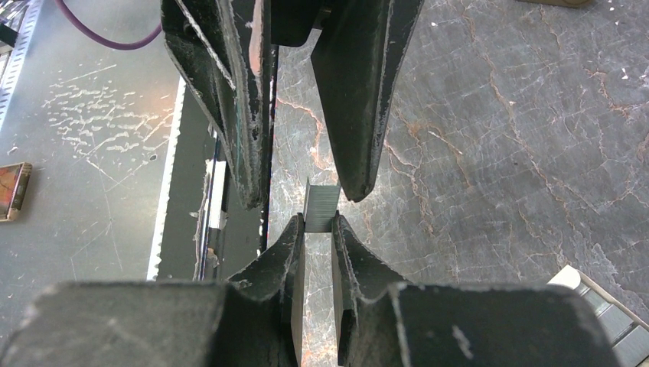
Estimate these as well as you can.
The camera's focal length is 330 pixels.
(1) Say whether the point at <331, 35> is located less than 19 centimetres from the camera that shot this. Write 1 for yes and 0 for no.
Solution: 1
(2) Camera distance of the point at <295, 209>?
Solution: 29.9 centimetres.
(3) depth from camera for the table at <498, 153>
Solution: 25.4 centimetres.
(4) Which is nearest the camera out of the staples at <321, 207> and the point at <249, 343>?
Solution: The point at <249, 343>.
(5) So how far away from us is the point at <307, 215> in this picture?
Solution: 13.2 centimetres.
